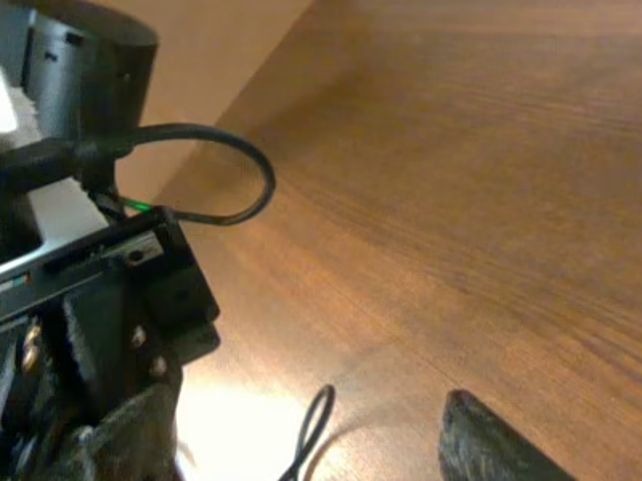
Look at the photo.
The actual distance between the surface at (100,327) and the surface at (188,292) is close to 50 mm.
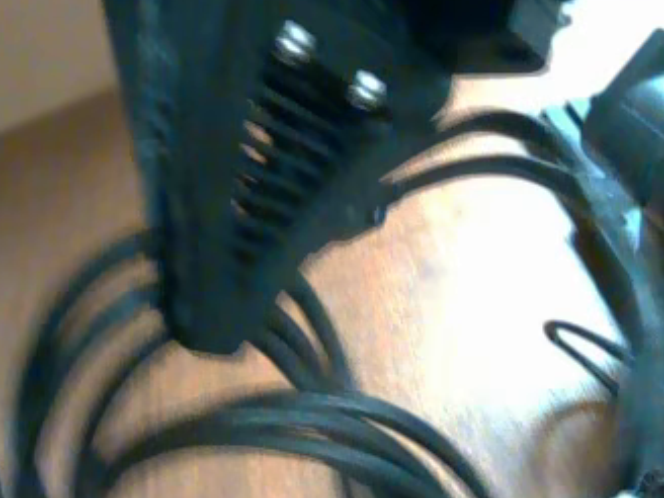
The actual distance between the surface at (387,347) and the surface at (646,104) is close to 223 mm.
